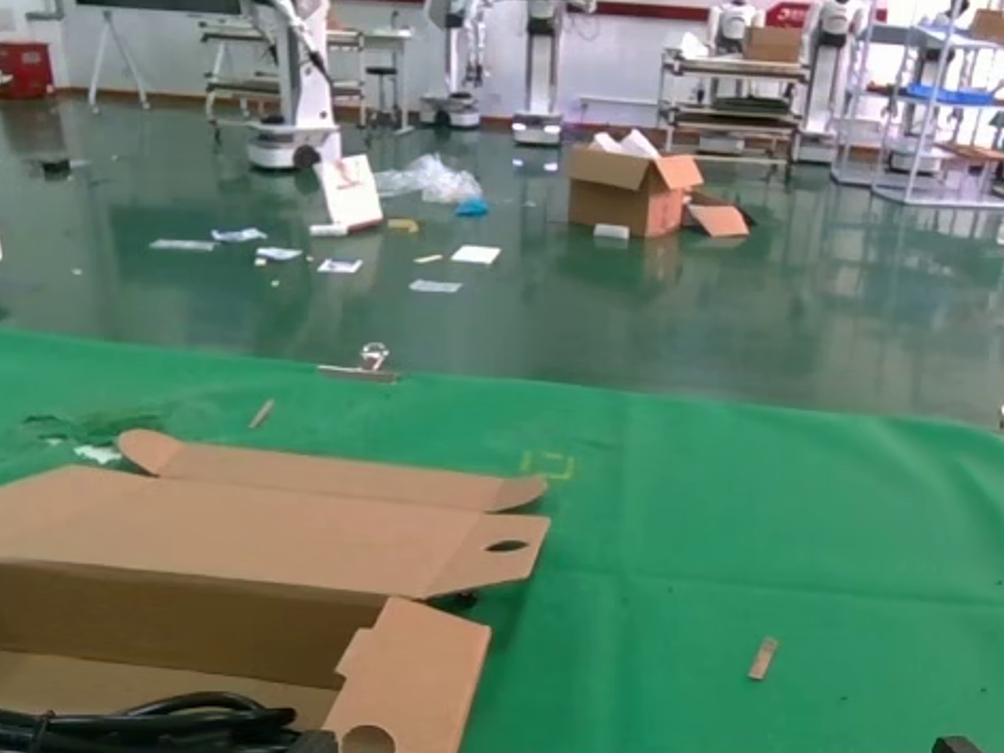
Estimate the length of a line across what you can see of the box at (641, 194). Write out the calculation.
True span ≈ 57.2 cm
Endpoints: (570, 188), (683, 198)
Span in pixels = √((683 - 570)² + (198 - 188)²) = 113 px
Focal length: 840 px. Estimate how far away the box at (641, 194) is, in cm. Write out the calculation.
Depth = focal length × true span / span in pixels = 840 × 57.2 / 113 = 425.2 cm
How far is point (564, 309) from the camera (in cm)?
325.8
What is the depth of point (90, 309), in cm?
289.0
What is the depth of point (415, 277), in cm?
346.4
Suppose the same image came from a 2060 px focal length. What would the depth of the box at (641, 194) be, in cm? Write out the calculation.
Depth = focal length × true span / span in pixels = 2060 × 57.2 / 113 = 1042.8 cm
